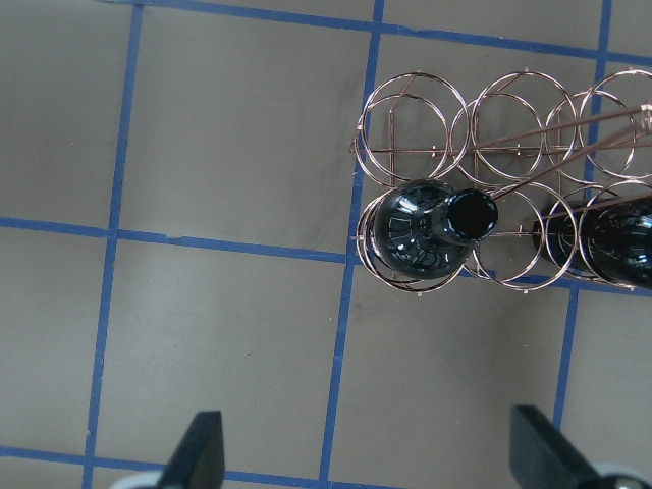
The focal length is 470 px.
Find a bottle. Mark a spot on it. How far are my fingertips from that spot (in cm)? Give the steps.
Where the fingertips would meet: at (364, 418), depth ~ 16.0 cm
Bottle: at (433, 223), depth ~ 25.7 cm
Ahead = object depth - fingertip depth = 25.7 - 16.0 = 9.7 cm
Right of the fingertips ~ 4.4 cm
Down from the fingertips ~ -7.0 cm
Total distance = sqrt(ahead**2 + right**2 + down**2) = sqrt(9.7**2 + 4.4**2 + (-7.0)**2) = 12.7 cm
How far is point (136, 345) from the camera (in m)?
0.483
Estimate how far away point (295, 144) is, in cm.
47.9
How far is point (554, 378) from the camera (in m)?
0.490
